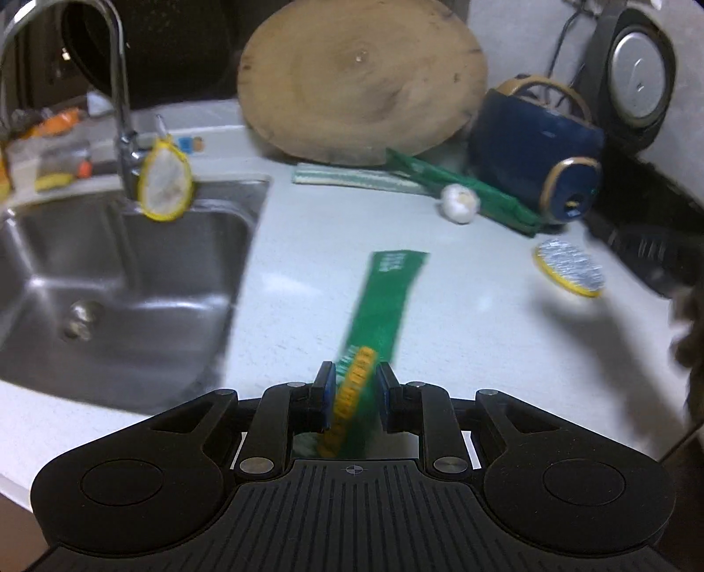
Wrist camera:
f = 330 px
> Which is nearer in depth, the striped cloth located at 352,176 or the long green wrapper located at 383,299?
long green wrapper
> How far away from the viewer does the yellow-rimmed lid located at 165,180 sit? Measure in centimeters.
41.5
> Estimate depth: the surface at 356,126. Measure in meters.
0.465
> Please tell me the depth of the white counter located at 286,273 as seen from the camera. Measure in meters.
0.311
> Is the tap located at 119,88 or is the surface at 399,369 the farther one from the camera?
tap located at 119,88
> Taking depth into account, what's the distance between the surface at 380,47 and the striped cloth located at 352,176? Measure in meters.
0.218
